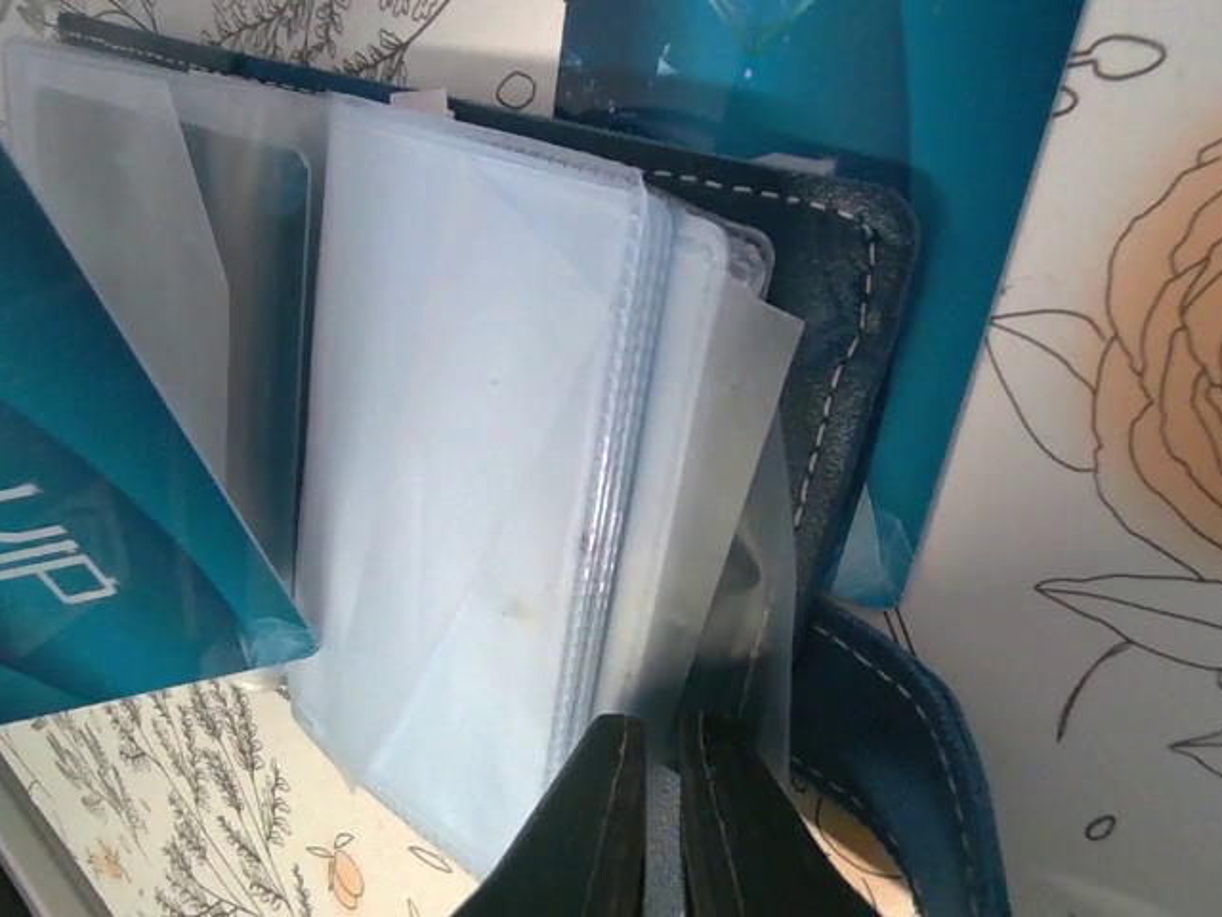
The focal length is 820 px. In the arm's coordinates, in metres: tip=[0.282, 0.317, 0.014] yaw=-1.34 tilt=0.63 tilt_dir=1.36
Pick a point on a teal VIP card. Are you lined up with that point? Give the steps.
Teal VIP card: pixel (62, 583)
Spot straight below the gripper: (675, 757)
Offset right in the image ≈ -0.067 m
Offset up in the image ≈ 0.019 m
Image right, in the arm's axes = (cos(yaw), sin(yaw)) = (cos(-1.34), sin(-1.34)) = (0.229, -0.973)
Image up, in the arm's axes = (-sin(yaw), cos(yaw)) = (0.973, 0.229)
Move = offset right × image right + offset up × image up = -0.067 × (0.229, -0.973) + 0.019 × (0.973, 0.229) = (0.003, 0.070) m
New position = tip + move = (0.282, 0.317) + (0.003, 0.070) = (0.285, 0.387) m
Length of the move = √(0.003² + 0.070²) = 0.070 m
Lined up (within 0.02 m)? 0.070 ≥ 0.02, so no
